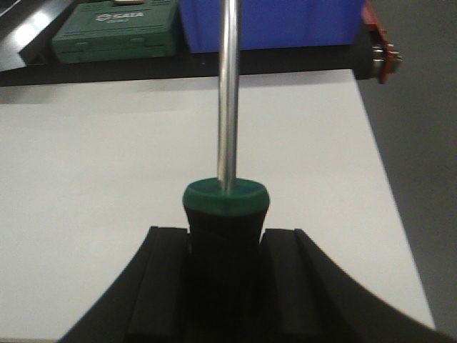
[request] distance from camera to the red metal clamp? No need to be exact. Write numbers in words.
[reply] thirty-six inches
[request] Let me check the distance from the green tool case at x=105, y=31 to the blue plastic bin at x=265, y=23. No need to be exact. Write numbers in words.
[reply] seventeen inches
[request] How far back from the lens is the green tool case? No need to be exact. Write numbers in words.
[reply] thirty-eight inches
